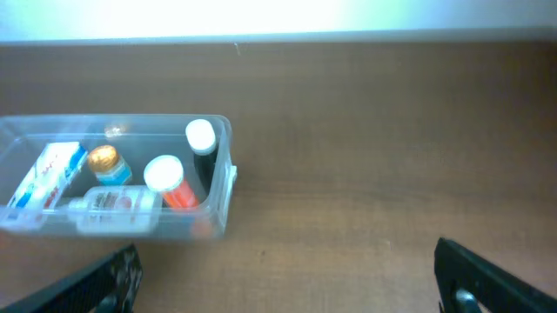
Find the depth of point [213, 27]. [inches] 25.6 in.
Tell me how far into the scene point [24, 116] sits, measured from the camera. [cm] 37.1 cm.
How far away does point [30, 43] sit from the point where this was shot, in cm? 66.7 cm.
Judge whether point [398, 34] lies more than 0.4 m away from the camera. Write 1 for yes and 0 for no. 1
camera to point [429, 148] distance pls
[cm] 42.8 cm.
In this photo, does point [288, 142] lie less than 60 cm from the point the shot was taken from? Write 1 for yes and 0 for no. 1
